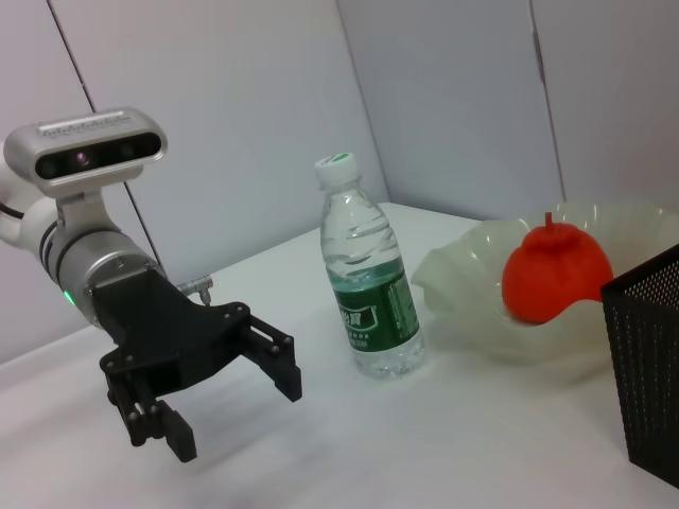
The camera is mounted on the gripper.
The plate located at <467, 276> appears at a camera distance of 23 inches.
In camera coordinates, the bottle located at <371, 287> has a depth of 19 inches.
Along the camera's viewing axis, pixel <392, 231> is 19 inches out.
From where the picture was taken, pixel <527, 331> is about 18 inches away.
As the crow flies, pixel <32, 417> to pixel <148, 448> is 7 inches.
